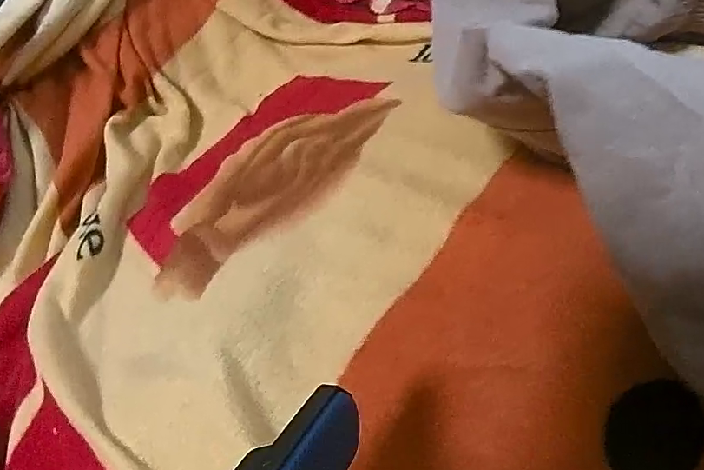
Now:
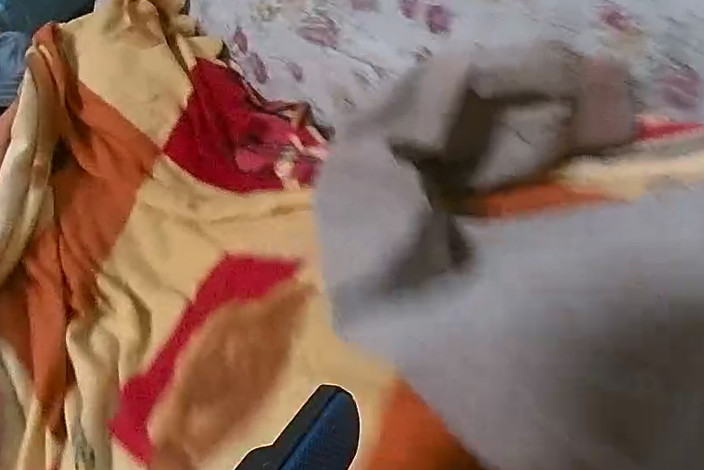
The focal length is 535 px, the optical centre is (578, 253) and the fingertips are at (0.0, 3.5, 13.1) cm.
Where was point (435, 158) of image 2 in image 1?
out of view
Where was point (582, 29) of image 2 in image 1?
out of view
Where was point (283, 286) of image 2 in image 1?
[359, 105]
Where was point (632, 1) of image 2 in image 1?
out of view
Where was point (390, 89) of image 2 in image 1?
out of view
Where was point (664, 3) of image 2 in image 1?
out of view
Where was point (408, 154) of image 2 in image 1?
out of view
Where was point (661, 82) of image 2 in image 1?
out of view
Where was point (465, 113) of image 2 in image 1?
out of view
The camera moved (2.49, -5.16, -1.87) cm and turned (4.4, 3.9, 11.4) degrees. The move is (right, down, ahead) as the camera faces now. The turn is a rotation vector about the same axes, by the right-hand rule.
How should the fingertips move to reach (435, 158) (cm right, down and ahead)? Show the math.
Same point in image 1: out of view, so can't triangulate
Depth ≈ 26.2 cm
Right of the camera ≈ -7.2 cm
Down from the camera ≈ -4.8 cm
From the fingertips = (right, down, depth) − fingertips = (-7.2, -4.8, 26.2) − (0.0, 3.5, 13.1) = (-7.2, -8.3, 13.1) cm
Would the fingertips close on that exact spot? no
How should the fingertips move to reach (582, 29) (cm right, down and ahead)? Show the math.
Same point in image 1: out of view, so can't triangulate
Depth ≈ 32.0 cm
Right of the camera ≈ 0.3 cm
Down from the camera ≈ -14.3 cm
From the fingertips = (right, down, depth) − fingertips = (0.3, -14.3, 32.0) − (0.0, 3.5, 13.1) = (0.3, -17.8, 18.9) cm
Would the fingertips close on that exact spot? no
